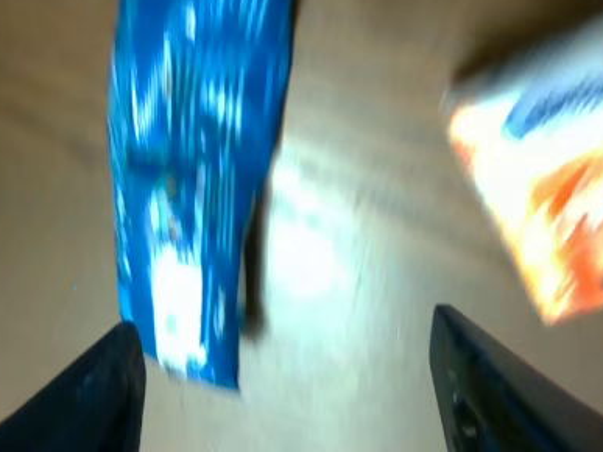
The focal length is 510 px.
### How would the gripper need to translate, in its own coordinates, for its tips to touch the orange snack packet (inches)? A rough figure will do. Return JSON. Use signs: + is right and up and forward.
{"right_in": 3, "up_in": 1, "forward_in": 2}

